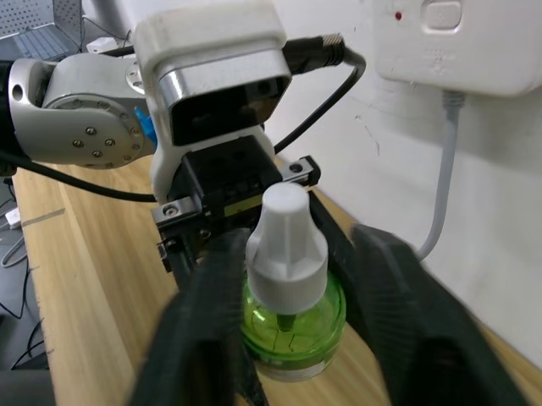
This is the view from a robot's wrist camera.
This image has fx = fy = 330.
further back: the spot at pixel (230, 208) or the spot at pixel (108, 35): spot at pixel (108, 35)
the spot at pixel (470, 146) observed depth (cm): 20.8
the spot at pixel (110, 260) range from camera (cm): 31.6
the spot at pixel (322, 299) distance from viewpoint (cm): 11.2
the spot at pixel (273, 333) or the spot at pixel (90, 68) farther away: spot at pixel (90, 68)
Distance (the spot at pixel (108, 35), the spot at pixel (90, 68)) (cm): 79.3
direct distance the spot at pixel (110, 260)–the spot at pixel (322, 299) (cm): 26.8
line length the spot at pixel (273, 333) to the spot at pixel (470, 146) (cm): 18.0
